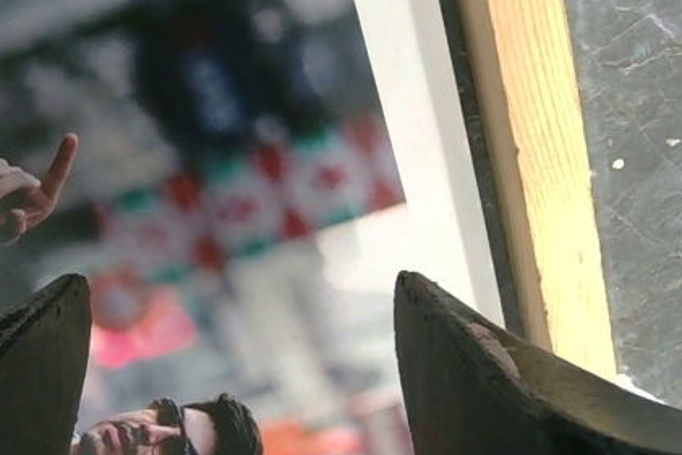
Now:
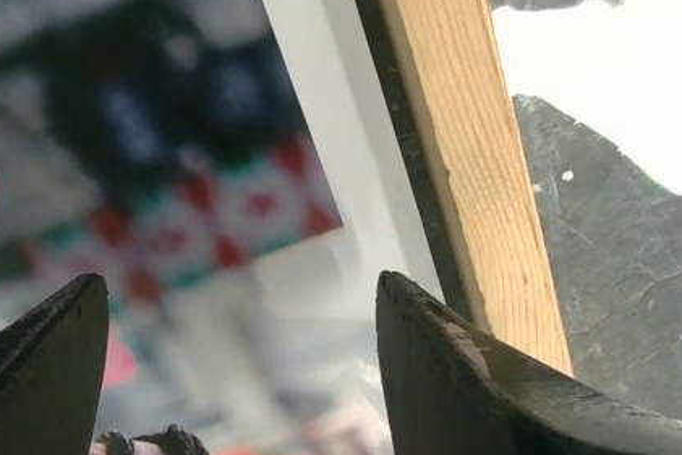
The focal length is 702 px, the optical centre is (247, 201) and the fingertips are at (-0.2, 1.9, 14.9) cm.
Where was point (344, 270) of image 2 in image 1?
[403, 246]
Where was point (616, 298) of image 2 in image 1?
[655, 286]
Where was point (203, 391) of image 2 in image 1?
[256, 360]
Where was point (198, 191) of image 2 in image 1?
[271, 162]
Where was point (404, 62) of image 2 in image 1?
[478, 44]
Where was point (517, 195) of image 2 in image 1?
[580, 176]
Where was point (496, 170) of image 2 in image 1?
[562, 150]
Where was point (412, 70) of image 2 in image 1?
[488, 52]
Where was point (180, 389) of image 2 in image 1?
[235, 358]
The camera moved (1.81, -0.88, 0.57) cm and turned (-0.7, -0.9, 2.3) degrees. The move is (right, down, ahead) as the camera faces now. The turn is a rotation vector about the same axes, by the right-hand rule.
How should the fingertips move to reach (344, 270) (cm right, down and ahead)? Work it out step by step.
Match in image 1: (403, 246)
Lens distortion: small
Corrected for the turn = (403, 246) rotated by (0.7, 0.9, -2.3) degrees = (416, 231)
Disparity in x = 416 − 344 = 72 px
Pixels from centre = 416 − 247 = 169 px
Depth = (focal length × move right − pixels from centre × move ahead) / disparity = (702 × 1.81 − 169 × 0.57) / 72 = (1270.62 − 96.33) / 72 = 1174.29 / 72 = 16.3 cm
Right of the camera = (x − centre x) × depth / focal length = (344 − 247) × 16.3 / 702 = 2.3 cm
Down from the camera = (y − centre y) × depth / focal length = (270 − 201) × 16.3 / 702 = 1.6 cm
Offset = (right, down, depth) − fingertips = (2.3, 1.6, 16.3) − (-0.2, 1.9, 14.9) = (2.5, -0.3, 1.4) cm
Is that point where the fingertips would close? maybe
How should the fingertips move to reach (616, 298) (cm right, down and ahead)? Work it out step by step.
Match in image 1: (655, 286)
Lens distortion: small
Corrected for the turn = (655, 286) rotated by (0.7, 0.9, -2.3) degrees = (672, 261)
Disparity in x = 672 − 616 = 56 px
Pixels from centre = 672 − 247 = 425 px
Depth = (focal length × move right − pixels from centre × move ahead) / disparity = (702 × 1.81 − 425 × 0.57) / 56 = (1270.62 − 242.25) / 56 = 1028.37 / 56 = 18.4 cm
Right of the camera = (x − centre x) × depth / focal length = (616 − 247) × 18.4 / 702 = 9.7 cm
Down from the camera = (y − centre y) × depth / focal length = (298 − 201) × 18.4 / 702 = 2.5 cm
Offset = (right, down, depth) − fingertips = (9.7, 2.5, 18.4) − (-0.2, 1.9, 14.9) = (9.9, 0.6, 3.5) cm
Is that point where the fingertips would close? no
